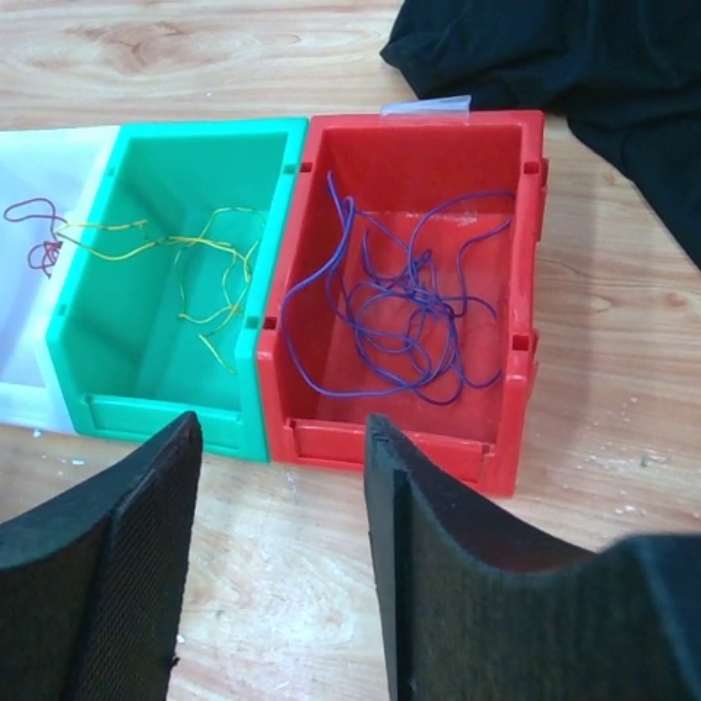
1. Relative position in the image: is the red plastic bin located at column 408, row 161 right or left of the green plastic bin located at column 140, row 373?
right
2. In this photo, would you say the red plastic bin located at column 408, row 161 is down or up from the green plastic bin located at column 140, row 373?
up
